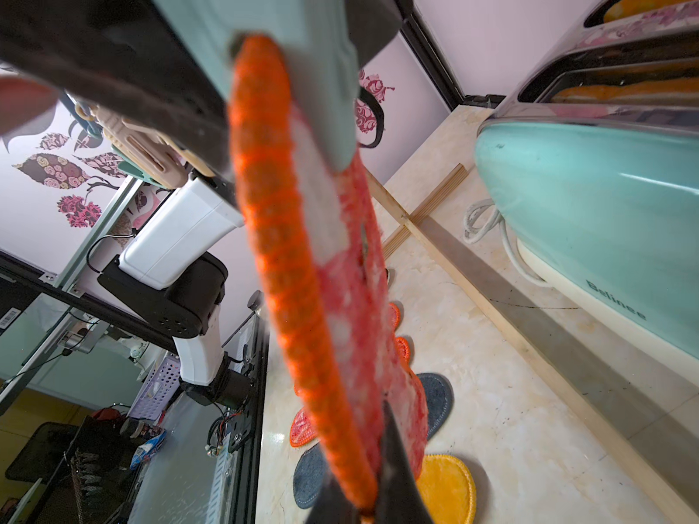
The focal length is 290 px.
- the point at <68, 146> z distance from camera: 662 mm
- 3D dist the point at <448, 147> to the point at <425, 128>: 175 mm
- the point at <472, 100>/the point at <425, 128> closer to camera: the point at <472, 100>
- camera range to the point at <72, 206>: 718 mm
